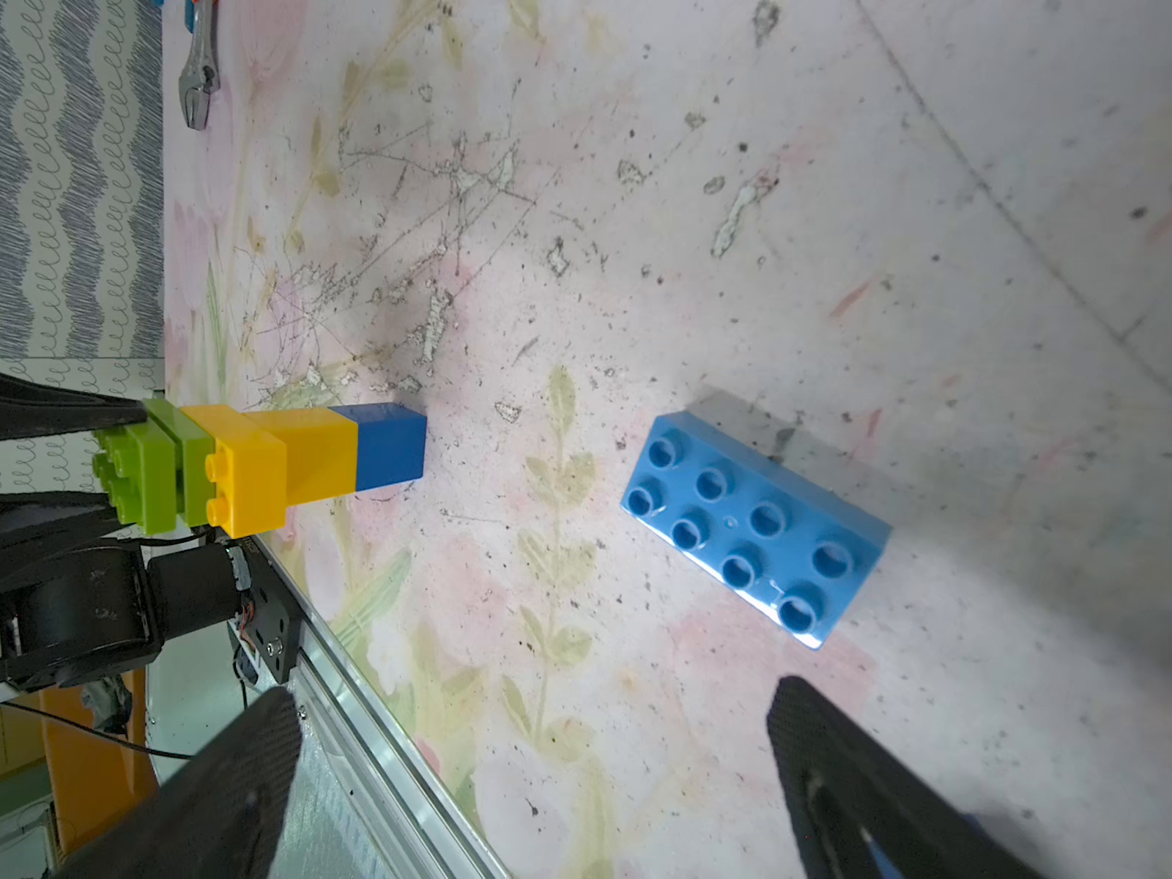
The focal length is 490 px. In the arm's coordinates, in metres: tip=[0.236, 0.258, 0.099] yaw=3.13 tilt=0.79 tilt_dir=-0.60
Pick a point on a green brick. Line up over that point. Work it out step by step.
Green brick: pixel (195, 444)
Spot straight below the gripper: (704, 581)
Error right in the image ≈ -0.145 m
Error up in the image ≈ 0.040 m
Image right, in the arm's axes = (cos(yaw), sin(yaw)) = (cos(3.13), sin(3.13)) = (-1.000, 0.012)
Image up, in the arm's axes = (-sin(yaw), cos(yaw)) = (-0.012, -1.000)
Move = error right · image right + error up · image up = -0.145 · (-1.000, 0.012) + 0.040 · (-0.012, -1.000) = (0.145, -0.042) m
New position = tip + move = (0.236, 0.258) + (0.145, -0.042) = (0.381, 0.216) m
Distance to move = √(0.145² + (-0.042)²) = 0.151 m
Lined up before moving (within 0.02 m)? 0.151 ≥ 0.02, so no
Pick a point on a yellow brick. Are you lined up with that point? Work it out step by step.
Yellow brick: pixel (244, 468)
Spot straight below the gripper: (704, 581)
Error right in the image ≈ -0.132 m
Error up in the image ≈ 0.032 m
Image right, in the arm's axes = (cos(yaw), sin(yaw)) = (cos(3.13), sin(3.13)) = (-1.000, 0.012)
Image up, in the arm's axes = (-sin(yaw), cos(yaw)) = (-0.012, -1.000)
Move = error right · image right + error up · image up = -0.132 · (-1.000, 0.012) + 0.032 · (-0.012, -1.000) = (0.132, -0.034) m
New position = tip + move = (0.236, 0.258) + (0.132, -0.034) = (0.368, 0.224) m
Distance to move = √(0.132² + (-0.034)²) = 0.136 m
Lined up (within 0.02 m)? 0.136 ≥ 0.02, so no
